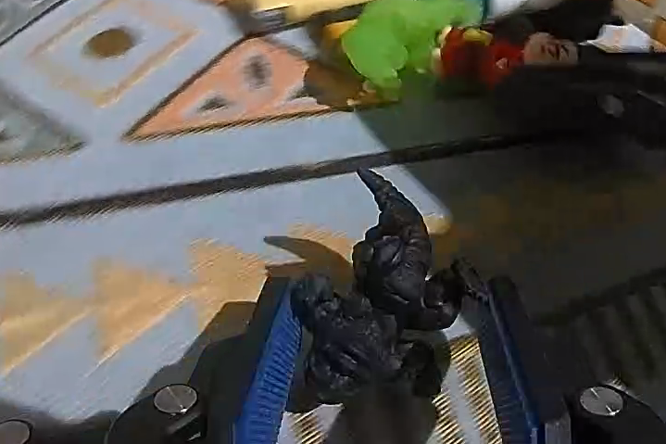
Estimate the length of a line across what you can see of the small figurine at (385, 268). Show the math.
True span ≈ 4.7 cm
Opposite edges: (348, 398), (406, 198)
Span in the image = √((406 - 348)² + (398 - 198)²) = 208 px
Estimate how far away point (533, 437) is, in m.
0.069
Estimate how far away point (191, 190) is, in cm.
15.1
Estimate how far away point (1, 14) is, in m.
0.177
